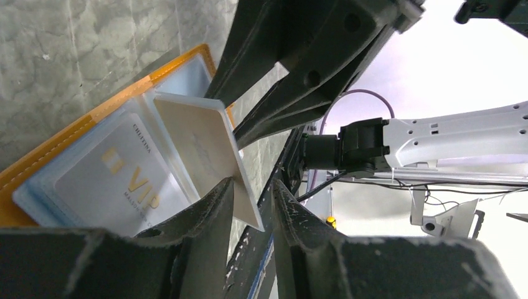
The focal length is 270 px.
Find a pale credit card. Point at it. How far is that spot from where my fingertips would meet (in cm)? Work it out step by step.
Where the fingertips would meet: pixel (252, 182), depth: about 14.9 cm
Pale credit card: pixel (117, 188), depth: about 14.1 cm
Forward = object depth - fingertip depth = 14.1 - 14.9 = -0.8 cm
Right of the fingertips: about -7.1 cm
Down from the fingertips: about 0.2 cm
Total distance = sqrt(forward^2 + right^2 + down^2) = sqrt((-0.8)^2 + (-7.1)^2 + 0.2^2) = 7.1 cm
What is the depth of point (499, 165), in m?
0.689
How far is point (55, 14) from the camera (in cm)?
11.2
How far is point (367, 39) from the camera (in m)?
0.111
